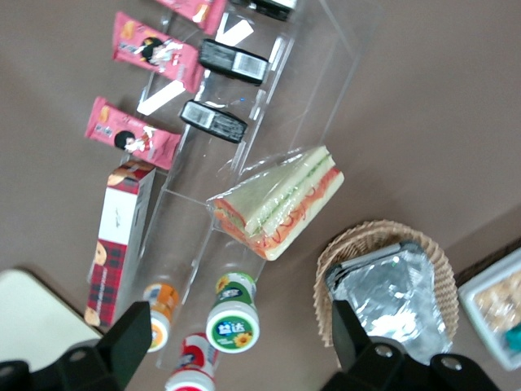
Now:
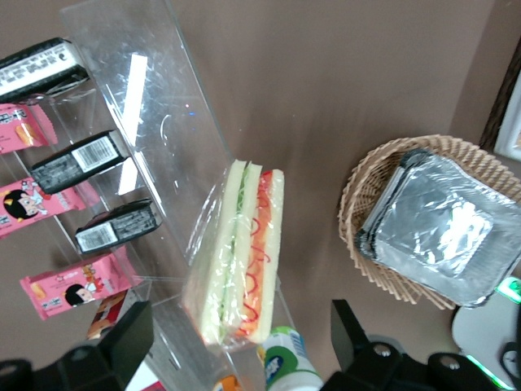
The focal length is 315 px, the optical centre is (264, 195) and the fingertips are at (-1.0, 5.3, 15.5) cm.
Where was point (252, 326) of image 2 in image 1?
[273, 244]
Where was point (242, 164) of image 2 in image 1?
[327, 152]
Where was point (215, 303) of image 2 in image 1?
[265, 212]
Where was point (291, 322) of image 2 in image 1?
[256, 280]
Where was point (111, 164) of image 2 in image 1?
[249, 79]
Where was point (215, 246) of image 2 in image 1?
[284, 182]
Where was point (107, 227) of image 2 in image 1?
[211, 115]
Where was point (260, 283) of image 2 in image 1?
[293, 225]
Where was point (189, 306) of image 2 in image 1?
[233, 204]
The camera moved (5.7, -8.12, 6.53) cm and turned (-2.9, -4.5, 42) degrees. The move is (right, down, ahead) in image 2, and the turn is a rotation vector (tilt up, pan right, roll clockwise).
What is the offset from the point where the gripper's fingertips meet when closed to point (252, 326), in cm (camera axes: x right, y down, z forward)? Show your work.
Same point in image 1: (273, 244)
Lens distortion: small
Corrected for the turn = (273, 244) rotated by (2.9, 4.5, -42) degrees = (321, 202)
Parallax in y = 202 - 326 = -124 px
Pixels from centre = 202 - 195 = 7 px
Depth = (focal length * move down - pixels from centre * move ahead) / parallax = (315 * (-8.12) - 7 * 6.53) / (-124) = (-2557.8 - 45.71) / (-124) = -2603.51 / (-124) = 21.0 cm
Right of the camera = (x - centre x) * depth / focal length = (252 - 264) * 21.0 / 315 = -0.8 cm
Down from the camera = (y - centre y) * depth / focal length = (326 - 195) * 21.0 / 315 = 8.7 cm
From the fingertips = (right, down, depth) - fingertips = (-0.8, 8.7, 21.0) - (-1.0, 5.3, 15.5) = (0.2, 3.4, 5.5) cm
If I closed now, would that point be between the fingertips? no
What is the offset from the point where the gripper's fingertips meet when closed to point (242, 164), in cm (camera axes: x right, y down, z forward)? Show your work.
Same point in image 1: (327, 152)
Lens distortion: small
Corrected for the turn = (327, 152) rotated by (2.9, 4.5, -42) degrees = (300, 95)
Parallax in y = 95 - 164 = -69 px
Pixels from centre = 95 - 195 = -100 px
Depth = (focal length * move down - pixels from centre * move ahead) / parallax = (315 * (-8.12) - (-100) * 6.53) / (-69) = (-2557.8 - (-653)) / (-69) = -1904.8 / (-69) = 27.6 cm
Right of the camera = (x - centre x) * depth / focal length = (242 - 264) * 27.6 / 315 = -1.9 cm
Down from the camera = (y - centre y) * depth / focal length = (164 - 195) * 27.6 / 315 = -2.7 cm
From the fingertips = (right, down, depth) - fingertips = (-1.9, -2.7, 27.6) - (-1.0, 5.3, 15.5) = (-0.9, -8.0, 12.1) cm
If I closed now, would that point be between the fingertips? no
